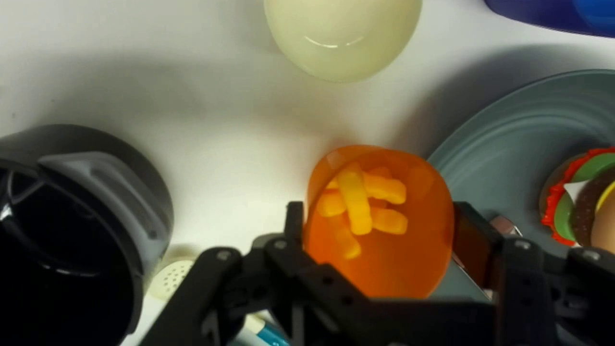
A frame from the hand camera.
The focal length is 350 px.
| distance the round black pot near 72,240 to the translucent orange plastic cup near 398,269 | 20.3 centimetres |
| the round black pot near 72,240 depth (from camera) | 22.6 centimetres |
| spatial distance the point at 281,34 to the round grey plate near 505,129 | 17.1 centimetres |
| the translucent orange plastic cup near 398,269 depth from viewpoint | 18.1 centimetres |
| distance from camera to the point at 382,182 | 18.4 centimetres |
